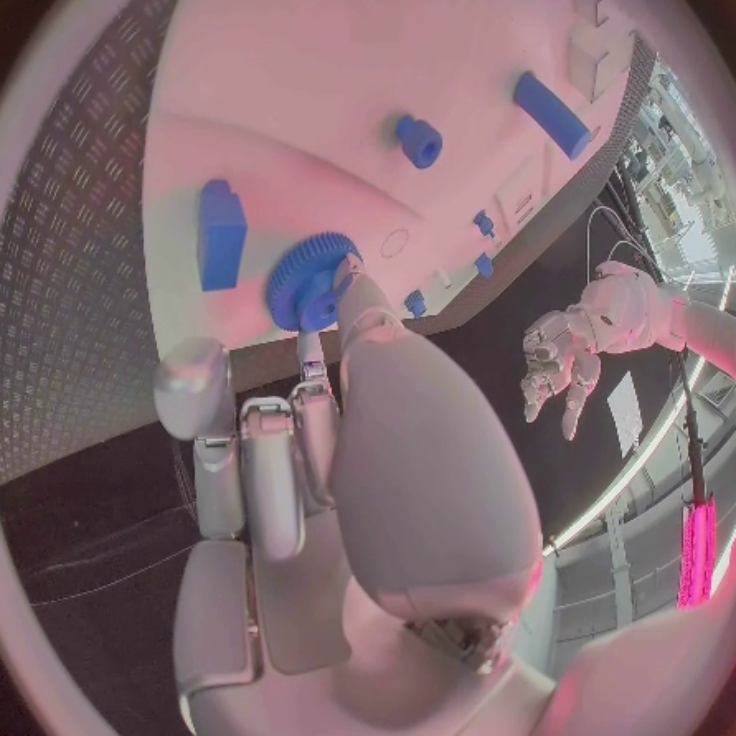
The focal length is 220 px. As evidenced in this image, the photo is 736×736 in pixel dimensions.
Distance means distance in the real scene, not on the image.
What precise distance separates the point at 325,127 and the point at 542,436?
1156mm

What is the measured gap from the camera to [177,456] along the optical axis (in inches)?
18.72

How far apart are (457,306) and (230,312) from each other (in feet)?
1.37

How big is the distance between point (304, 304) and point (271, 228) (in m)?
0.04

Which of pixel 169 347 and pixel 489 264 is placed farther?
pixel 489 264

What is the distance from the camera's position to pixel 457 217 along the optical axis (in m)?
0.16

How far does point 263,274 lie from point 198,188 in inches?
2.02

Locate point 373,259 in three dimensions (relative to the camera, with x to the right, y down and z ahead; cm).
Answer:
(0.4, -6.1, 15.0)

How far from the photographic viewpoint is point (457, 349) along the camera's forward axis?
0.93 meters

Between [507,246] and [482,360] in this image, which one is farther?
[482,360]

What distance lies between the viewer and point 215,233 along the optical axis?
46 millimetres

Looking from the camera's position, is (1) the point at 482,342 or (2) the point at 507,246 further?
(1) the point at 482,342

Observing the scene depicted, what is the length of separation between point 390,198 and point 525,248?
1.397ft

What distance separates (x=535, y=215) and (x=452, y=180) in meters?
0.26

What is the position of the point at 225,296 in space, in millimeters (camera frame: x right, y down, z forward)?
(-72, -29, 97)

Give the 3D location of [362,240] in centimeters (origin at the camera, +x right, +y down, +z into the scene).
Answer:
(-0.3, -6.2, 12.6)

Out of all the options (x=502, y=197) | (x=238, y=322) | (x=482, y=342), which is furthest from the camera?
(x=482, y=342)

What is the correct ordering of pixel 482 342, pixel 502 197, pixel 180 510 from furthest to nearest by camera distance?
pixel 482 342, pixel 180 510, pixel 502 197

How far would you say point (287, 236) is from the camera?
9.4 centimetres

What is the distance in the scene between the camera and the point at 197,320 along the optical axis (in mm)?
96

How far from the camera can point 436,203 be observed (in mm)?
125

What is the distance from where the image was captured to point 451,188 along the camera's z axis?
4.65 inches

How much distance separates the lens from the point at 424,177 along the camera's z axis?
96 millimetres
